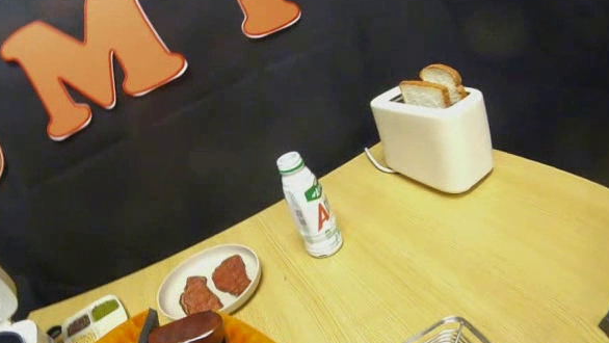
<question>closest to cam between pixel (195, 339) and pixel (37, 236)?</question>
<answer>Pixel (195, 339)</answer>
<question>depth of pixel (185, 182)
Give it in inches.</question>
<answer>31.4 in</answer>
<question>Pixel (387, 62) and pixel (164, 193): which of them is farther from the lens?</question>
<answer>Pixel (387, 62)</answer>
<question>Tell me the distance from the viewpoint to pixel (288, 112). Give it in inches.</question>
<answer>34.1 in</answer>
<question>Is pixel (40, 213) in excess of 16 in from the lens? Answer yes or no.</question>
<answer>Yes</answer>
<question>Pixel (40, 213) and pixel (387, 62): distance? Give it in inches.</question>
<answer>43.3 in</answer>
